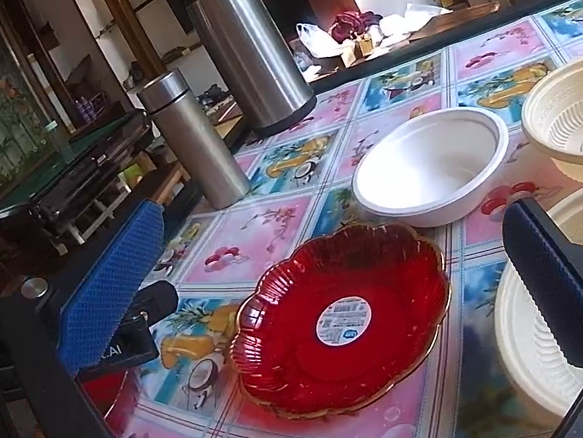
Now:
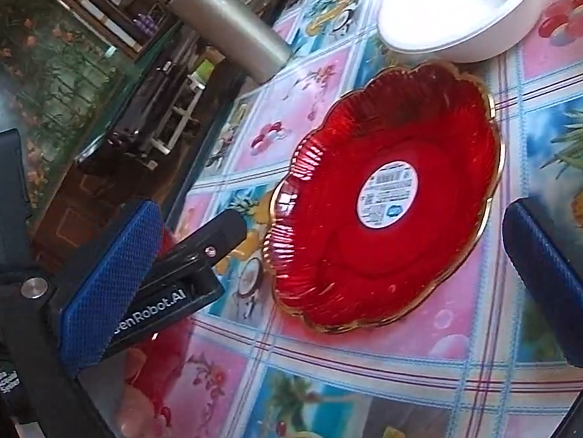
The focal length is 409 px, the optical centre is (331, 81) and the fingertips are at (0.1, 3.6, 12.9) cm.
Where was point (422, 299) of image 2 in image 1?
[374, 400]
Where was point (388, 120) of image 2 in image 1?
[349, 263]
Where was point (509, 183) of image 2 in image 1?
[450, 318]
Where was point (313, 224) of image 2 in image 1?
[275, 337]
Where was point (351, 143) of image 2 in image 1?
[314, 277]
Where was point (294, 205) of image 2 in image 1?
[262, 320]
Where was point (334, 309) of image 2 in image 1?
[297, 403]
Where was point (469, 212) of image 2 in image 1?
[416, 338]
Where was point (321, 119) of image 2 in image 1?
[286, 254]
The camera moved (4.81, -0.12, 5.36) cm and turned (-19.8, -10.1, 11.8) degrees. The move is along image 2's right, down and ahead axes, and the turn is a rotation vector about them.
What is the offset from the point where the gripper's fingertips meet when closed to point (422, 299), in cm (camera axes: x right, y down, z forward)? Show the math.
Match in image 1: (374, 400)
Lens distortion: too large to triangulate
Estimated depth ≈ 14.2 cm
Right of the camera ≈ 3.6 cm
Down from the camera ≈ 8.6 cm
From the fingertips = (right, down, depth) - fingertips = (3.6, 8.6, 14.2) - (0.1, 3.6, 12.9) = (3.5, 5.0, 1.3) cm
Is that point where the fingertips would close? no
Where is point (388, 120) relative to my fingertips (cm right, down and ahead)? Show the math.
Match in image 1: (349, 263)
Lens distortion: too large to triangulate
Estimated depth ≈ 25.9 cm
Right of the camera = (x - centre x) × depth / focal length = (388 - 331) × 25.9 / 409 = 3.6 cm
Down from the camera = (y - centre y) × depth / focal length = (120 - 81) × 25.9 / 409 = 2.5 cm
From the fingertips = (right, down, depth) - fingertips = (3.6, 2.5, 25.9) - (0.1, 3.6, 12.9) = (3.5, -1.1, 13.0) cm
Is that point where the fingertips would close? no
